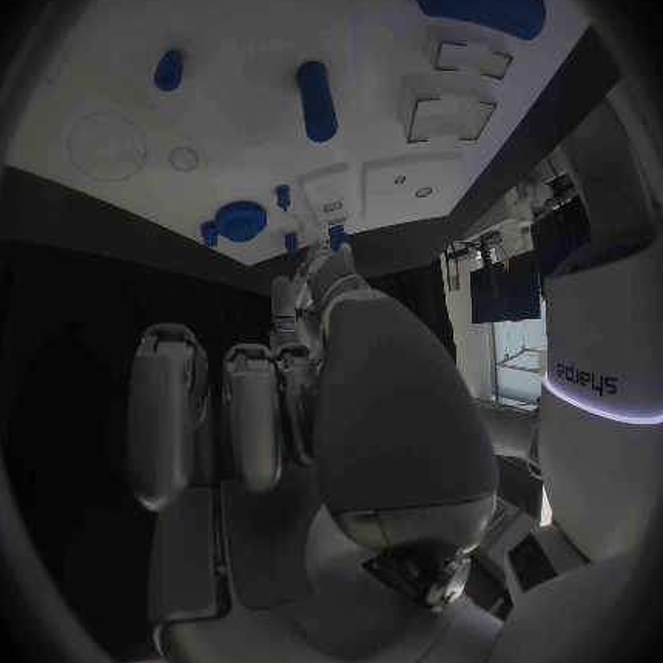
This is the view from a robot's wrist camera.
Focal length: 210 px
- I'm checking: the point at x=429, y=290 further than 90 cm from the camera? (Y/N)
- Y
- Please tell me the depth of the point at x=460, y=256 as seen from the camera.
- Approximately 218.2 cm
- The point at x=463, y=279 — depth?
- Approximately 245.0 cm
- Depth estimate for the point at x=272, y=137, please.
- Approximately 11.6 cm
- Where along the depth axis is the point at x=185, y=255, counting from the camera?
- Approximately 24.9 cm
- What's the distance from my viewpoint to the point at x=358, y=190?
- Approximately 21.9 cm
- quick q: the point at x=497, y=236 under 80 cm from the cam? (Y/N)
- N
- Give the 3D distance separating the point at x=460, y=256 and the point at x=185, y=255.
- Approximately 271.1 cm
